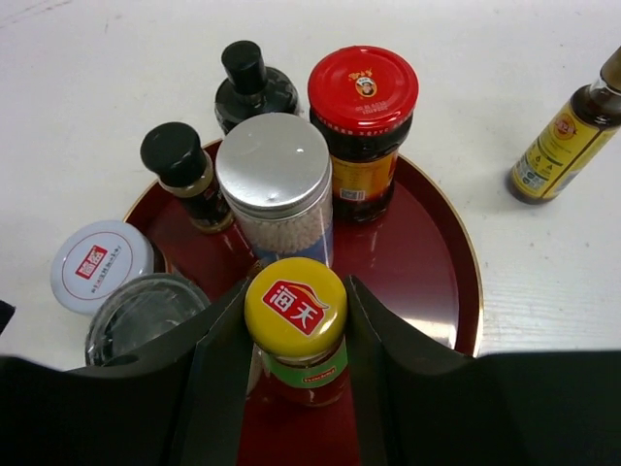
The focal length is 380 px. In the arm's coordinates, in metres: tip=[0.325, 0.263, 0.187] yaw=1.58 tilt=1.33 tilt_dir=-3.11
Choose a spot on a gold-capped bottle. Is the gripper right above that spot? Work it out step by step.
Gold-capped bottle: at (587, 121)
Going straight down, the gripper lands at: (299, 285)
Error right in the picture ≈ 0.182 m
Error up in the picture ≈ 0.126 m
Picture right, in the arm's axes = (cos(yaw), sin(yaw)) = (cos(1.58), sin(1.58)) = (-0.009, 1.000)
Picture up, in the arm's axes = (-sin(yaw), cos(yaw)) = (-1.000, -0.009)
Move = error right * picture right + error up * picture up = 0.182 * (-0.009, 1.000) + 0.126 * (-1.000, -0.009) = (-0.128, 0.181) m
New position = tip + move = (0.325, 0.263) + (-0.128, 0.181) = (0.197, 0.444) m
Length of the move = sqrt((-0.128)^2 + 0.181^2) = 0.222 m
Lined up (within 0.02 m)? 0.222 >= 0.02, so no
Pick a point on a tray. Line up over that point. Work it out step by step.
Tray: at (412, 256)
Going straight down, the gripper lands at: (299, 285)
Error right in the picture ≈ 0.076 m
Error up in the picture ≈ 0.077 m
Picture right, in the arm's axes = (cos(yaw), sin(yaw)) = (cos(1.58), sin(1.58)) = (-0.009, 1.000)
Picture up, in the arm's axes = (-sin(yaw), cos(yaw)) = (-1.000, -0.009)
Move = error right * picture right + error up * picture up = 0.076 * (-0.009, 1.000) + 0.077 * (-1.000, -0.009) = (-0.078, 0.075) m
New position = tip + move = (0.325, 0.263) + (-0.078, 0.075) = (0.247, 0.338) m
Length of the move = sqrt((-0.078)^2 + 0.075^2) = 0.108 m
Lined up before moving (within 0.02 m)? 0.108 >= 0.02, so no
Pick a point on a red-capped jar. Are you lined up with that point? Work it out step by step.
Red-capped jar: at (363, 87)
Going straight down, the gripper lands at: (299, 285)
Error right in the picture ≈ 0.034 m
Error up in the picture ≈ 0.129 m
Picture right, in the arm's axes = (cos(yaw), sin(yaw)) = (cos(1.58), sin(1.58)) = (-0.009, 1.000)
Picture up, in the arm's axes = (-sin(yaw), cos(yaw)) = (-1.000, -0.009)
Move = error right * picture right + error up * picture up = 0.034 * (-0.009, 1.000) + 0.129 * (-1.000, -0.009) = (-0.129, 0.033) m
New position = tip + move = (0.325, 0.263) + (-0.129, 0.033) = (0.196, 0.296) m
Length of the move = sqrt((-0.129)^2 + 0.033^2) = 0.133 m
Lined up (within 0.02 m)? 0.133 >= 0.02, so no
